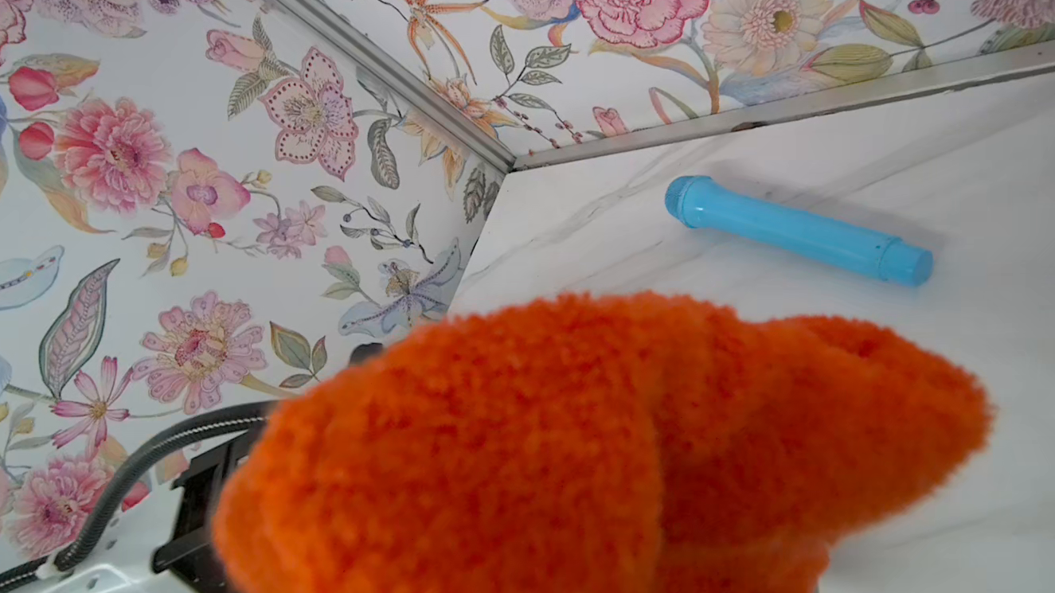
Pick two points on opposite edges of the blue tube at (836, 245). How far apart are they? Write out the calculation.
True size ~ 22.6 cm
Edges: (666, 192), (930, 275)
Size in pixels = sqrt((930 - 666)**2 + (275 - 192)**2) = 277 px
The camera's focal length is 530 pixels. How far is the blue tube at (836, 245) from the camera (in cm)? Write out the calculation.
Depth = focal length * true size / size in pixels = 530 * 22.6 / 277 = 43.2 cm
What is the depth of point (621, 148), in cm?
73.6
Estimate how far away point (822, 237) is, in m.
0.405
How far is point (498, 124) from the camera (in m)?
0.889
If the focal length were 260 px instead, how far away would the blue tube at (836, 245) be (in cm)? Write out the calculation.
Depth = focal length * true size / size in pixels = 260 * 22.6 / 277 = 21.2 cm
